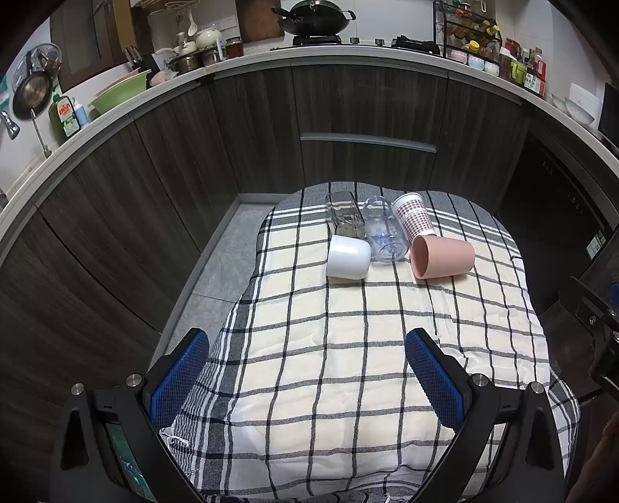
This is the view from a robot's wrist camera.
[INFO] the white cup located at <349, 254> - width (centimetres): 6.5
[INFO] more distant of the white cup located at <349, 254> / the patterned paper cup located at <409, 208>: patterned paper cup
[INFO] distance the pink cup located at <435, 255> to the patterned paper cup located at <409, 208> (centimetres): 11.8
